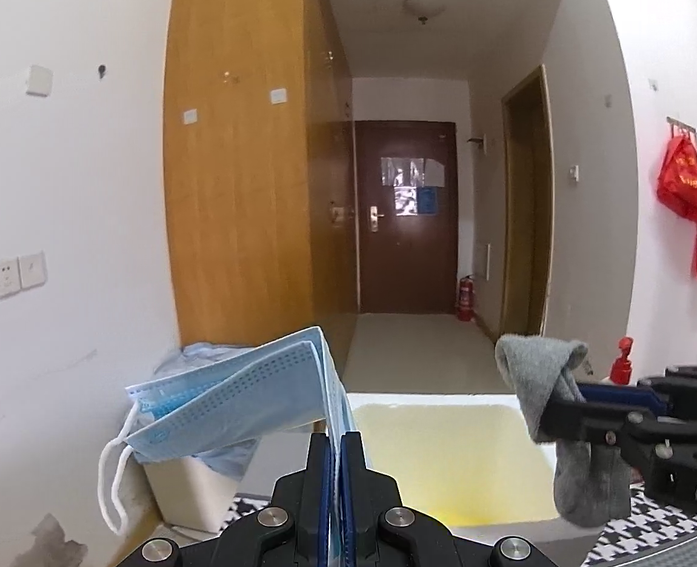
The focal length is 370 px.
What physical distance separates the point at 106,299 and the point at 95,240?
194mm

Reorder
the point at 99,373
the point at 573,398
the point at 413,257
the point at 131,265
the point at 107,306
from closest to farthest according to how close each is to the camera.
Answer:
the point at 573,398, the point at 99,373, the point at 107,306, the point at 131,265, the point at 413,257

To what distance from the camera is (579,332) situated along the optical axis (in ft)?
5.23

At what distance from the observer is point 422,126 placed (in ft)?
11.79

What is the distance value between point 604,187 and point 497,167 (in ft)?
5.19

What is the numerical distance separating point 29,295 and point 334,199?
166.1cm

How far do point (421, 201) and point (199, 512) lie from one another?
340.0 cm

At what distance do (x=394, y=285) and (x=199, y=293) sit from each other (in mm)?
2703

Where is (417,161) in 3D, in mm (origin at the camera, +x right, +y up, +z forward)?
(702, 1267, 3666)

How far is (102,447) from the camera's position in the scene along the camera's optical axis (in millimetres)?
895

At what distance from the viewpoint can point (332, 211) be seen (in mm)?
2032

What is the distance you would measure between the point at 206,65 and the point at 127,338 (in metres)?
1.09

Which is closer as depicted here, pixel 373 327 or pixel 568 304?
pixel 568 304

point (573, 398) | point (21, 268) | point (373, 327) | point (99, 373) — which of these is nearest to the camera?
point (573, 398)

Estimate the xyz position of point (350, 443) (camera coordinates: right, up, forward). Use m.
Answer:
(0.001, -0.048, 0.106)

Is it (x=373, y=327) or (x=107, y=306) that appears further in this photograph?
(x=373, y=327)

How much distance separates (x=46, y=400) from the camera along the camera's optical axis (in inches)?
27.72

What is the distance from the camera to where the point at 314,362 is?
0.14 metres

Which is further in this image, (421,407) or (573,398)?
(421,407)

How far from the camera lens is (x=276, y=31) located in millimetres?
1208

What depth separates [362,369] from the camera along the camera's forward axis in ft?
8.39

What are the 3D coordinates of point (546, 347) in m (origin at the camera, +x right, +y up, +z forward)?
(0.093, -0.027, 0.156)

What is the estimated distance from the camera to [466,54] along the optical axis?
2.78 m
